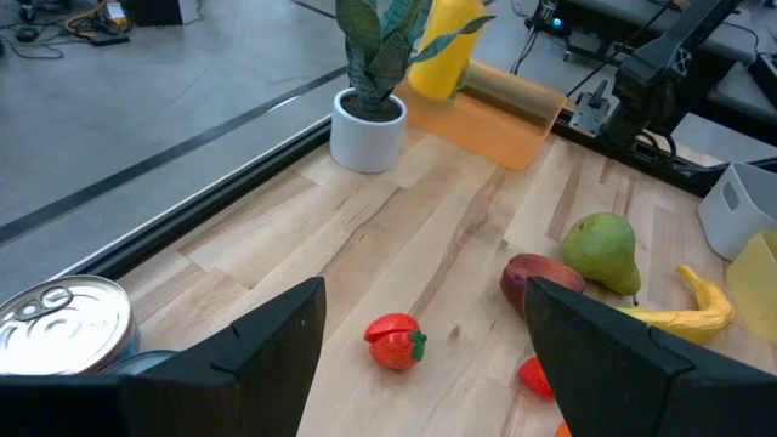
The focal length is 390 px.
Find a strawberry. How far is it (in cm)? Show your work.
Position in the image: (397, 347)
Opposite edges: (370, 352), (424, 349)
Span in pixels = sqrt((424 - 370)^2 + (352 - 349)^2) = 54 px
Physical span ≈ 4.4 cm
Distance = focal length * physical span / span in pixels = 390 * 4.4 / 54 = 31.8 cm
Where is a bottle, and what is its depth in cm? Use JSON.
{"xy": [435, 73], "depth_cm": 58.5}
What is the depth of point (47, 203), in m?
1.436
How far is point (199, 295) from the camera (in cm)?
35.0
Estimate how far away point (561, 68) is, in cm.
314.8
